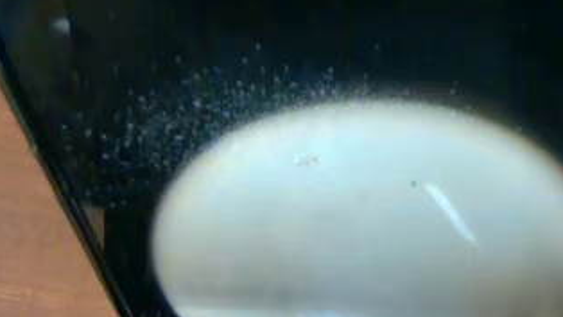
the point at (223,126) distance to camera (centimeters): 6.8
distance the point at (223,126) to the point at (173,187) (centimeters): 1.1
distance the point at (119,271) to the point at (502,145) (centimeters): 5.3
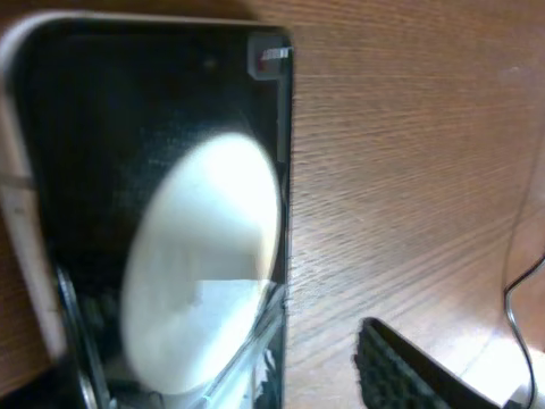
the point at (22,155) distance to camera (centimeters): 5.9
distance the point at (211,147) to the point at (468,52) (centimeters): 14.4
distance the point at (372,84) to the point at (505,356) (centimeters): 46.2
